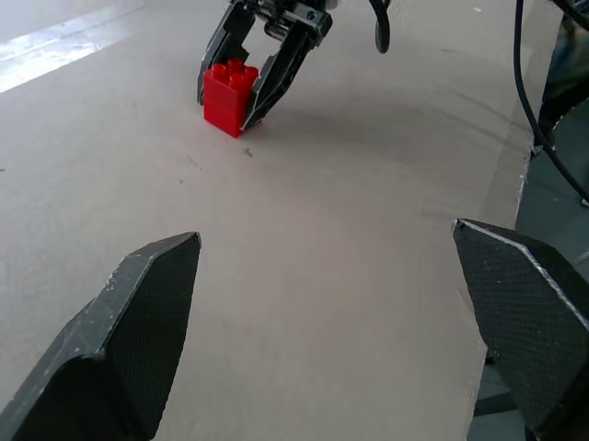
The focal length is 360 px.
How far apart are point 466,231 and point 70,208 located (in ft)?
0.59

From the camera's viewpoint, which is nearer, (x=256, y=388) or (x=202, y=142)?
(x=256, y=388)

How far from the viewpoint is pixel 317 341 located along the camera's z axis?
156mm

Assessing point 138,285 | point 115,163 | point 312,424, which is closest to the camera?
point 138,285

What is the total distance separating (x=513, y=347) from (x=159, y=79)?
0.874 feet

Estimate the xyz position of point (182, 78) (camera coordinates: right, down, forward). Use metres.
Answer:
(-0.081, -0.105, 0.263)

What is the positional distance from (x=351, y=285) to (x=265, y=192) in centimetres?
7.2

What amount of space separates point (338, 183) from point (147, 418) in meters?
0.17

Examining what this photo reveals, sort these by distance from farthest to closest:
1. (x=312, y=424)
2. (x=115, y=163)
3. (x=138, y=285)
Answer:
(x=115, y=163), (x=312, y=424), (x=138, y=285)

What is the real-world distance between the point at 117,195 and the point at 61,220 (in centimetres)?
2.9

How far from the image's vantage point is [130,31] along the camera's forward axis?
297mm

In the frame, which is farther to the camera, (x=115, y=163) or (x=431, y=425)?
(x=115, y=163)

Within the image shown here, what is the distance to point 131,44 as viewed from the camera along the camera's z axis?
28.5 centimetres

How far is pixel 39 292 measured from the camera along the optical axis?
0.495 feet

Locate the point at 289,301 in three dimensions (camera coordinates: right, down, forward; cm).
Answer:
(-0.2, 3.6, 16.5)

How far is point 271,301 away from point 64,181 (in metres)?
0.13

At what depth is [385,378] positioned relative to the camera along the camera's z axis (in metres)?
0.15

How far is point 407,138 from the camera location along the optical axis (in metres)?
0.26

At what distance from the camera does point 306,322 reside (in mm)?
160

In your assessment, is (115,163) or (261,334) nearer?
(261,334)

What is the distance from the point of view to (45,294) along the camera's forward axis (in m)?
0.15

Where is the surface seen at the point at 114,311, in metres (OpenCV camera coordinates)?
(-0.031, 0.016, 0.062)

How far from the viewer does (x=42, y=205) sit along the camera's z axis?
0.18 m
